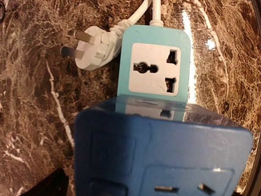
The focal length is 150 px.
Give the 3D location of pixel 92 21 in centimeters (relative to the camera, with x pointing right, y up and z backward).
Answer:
(-3.7, 7.4, -12.6)

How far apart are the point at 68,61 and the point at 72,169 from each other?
0.373 ft

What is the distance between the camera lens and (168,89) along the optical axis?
100 mm

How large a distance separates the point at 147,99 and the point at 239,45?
12.4cm

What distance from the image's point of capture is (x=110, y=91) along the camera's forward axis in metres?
0.13

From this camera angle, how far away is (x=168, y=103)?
3.21 inches

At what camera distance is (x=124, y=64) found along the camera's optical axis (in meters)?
0.10

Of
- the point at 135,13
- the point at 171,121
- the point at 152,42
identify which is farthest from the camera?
the point at 135,13

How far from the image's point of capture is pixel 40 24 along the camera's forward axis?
0.421 feet

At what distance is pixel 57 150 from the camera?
13.8 centimetres

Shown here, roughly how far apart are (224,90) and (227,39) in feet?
0.17

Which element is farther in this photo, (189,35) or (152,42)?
(189,35)

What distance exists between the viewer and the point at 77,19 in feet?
0.41

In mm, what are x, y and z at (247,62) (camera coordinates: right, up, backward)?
(126, 38, -121)

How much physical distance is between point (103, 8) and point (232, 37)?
0.14 meters

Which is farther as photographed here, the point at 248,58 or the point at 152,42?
the point at 248,58

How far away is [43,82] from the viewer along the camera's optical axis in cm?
13.3
